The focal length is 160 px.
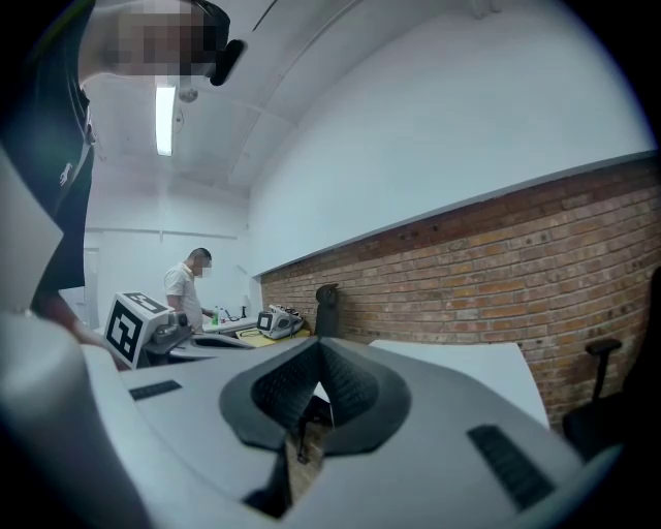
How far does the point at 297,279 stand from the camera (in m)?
1.59

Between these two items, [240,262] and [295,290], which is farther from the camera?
[240,262]

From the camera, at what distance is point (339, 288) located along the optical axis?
1189mm

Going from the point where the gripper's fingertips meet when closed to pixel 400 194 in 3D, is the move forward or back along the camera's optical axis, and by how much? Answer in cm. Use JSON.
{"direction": "forward", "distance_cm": 62.4}

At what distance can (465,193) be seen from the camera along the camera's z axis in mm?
514

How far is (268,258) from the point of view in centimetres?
179.6

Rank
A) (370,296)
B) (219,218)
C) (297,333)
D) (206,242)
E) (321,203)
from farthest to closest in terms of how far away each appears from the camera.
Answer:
1. (219,218)
2. (206,242)
3. (297,333)
4. (321,203)
5. (370,296)

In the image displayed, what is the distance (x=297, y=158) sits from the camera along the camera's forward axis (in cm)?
143.0

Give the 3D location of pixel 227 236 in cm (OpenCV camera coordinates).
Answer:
(-161.0, -41.8, 218.1)

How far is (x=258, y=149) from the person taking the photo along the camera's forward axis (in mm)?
1762

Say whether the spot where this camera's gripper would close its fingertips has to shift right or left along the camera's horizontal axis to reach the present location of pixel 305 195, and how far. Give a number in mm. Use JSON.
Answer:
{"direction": "left", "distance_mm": 216}

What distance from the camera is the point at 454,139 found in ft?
1.68

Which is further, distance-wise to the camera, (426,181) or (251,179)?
(251,179)

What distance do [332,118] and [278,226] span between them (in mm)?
1191

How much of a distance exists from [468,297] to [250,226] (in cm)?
274.3

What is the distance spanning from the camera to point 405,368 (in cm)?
6.4

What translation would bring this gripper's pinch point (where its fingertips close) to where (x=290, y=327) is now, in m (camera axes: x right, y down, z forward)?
(-0.320, 0.477, 1.108)

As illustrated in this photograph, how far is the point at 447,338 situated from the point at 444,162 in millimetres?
863

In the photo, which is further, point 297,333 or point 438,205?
point 297,333

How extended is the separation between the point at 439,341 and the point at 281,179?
2055mm

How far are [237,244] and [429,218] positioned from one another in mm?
2524

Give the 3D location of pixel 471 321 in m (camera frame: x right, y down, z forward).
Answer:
(0.676, 0.284, 0.573)

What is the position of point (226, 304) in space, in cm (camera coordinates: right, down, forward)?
(-147.7, 59.2, 195.3)

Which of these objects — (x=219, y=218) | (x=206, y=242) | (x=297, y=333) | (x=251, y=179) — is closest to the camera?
(x=297, y=333)

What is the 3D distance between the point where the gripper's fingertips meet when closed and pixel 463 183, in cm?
81.9

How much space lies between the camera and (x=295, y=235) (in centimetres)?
139.4

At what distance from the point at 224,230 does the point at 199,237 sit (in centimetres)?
39.4
